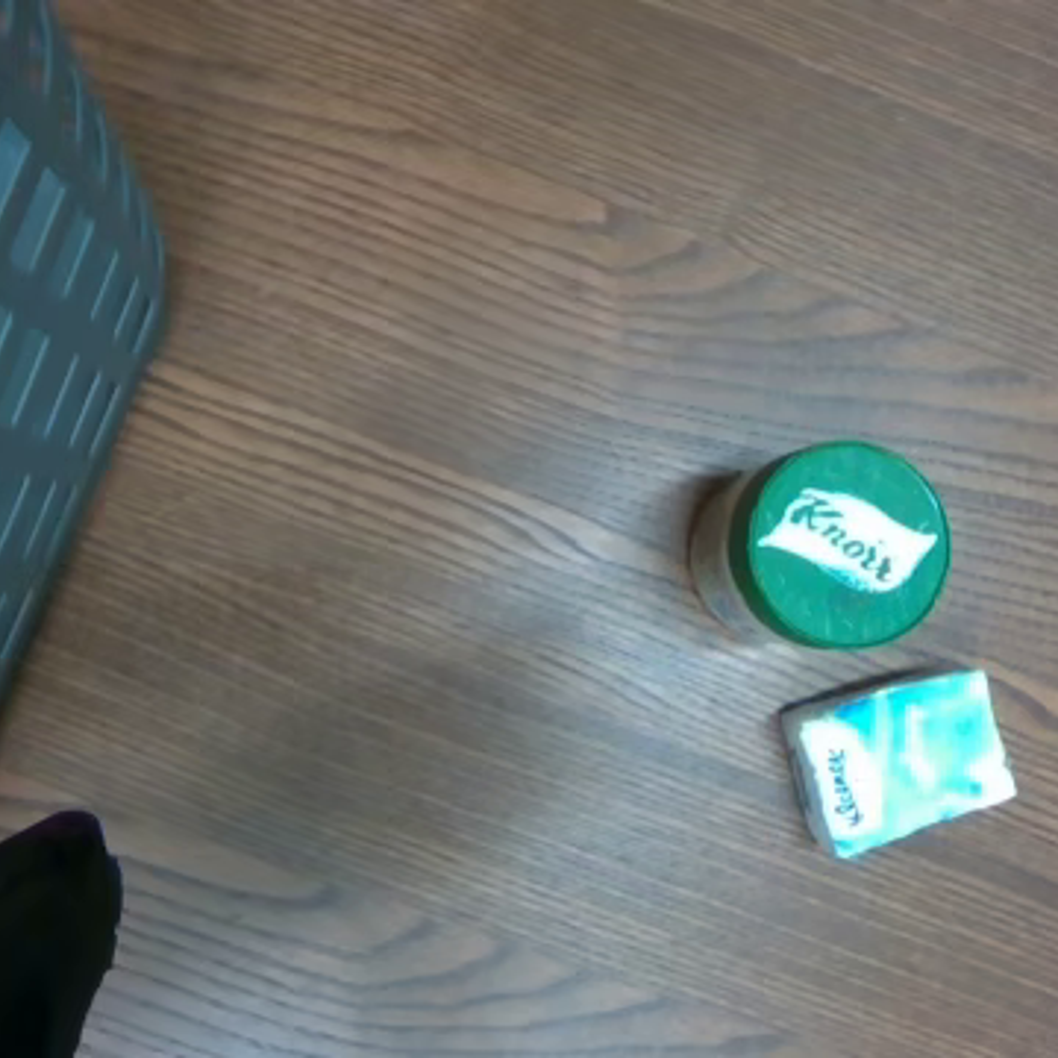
1. Which side of centre, right or left, is the only one the green-lidded jar is present in? Answer in JSON.
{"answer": "right"}
2. If a printer prints this photo starting from its bottom edge, which of the green-lidded jar or the teal packet at (900, 759) gets printed first? Answer in JSON.
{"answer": "the teal packet"}
3. On which side should I place a label so it stays clear of the green-lidded jar, right or left? Answer in JSON.
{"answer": "left"}
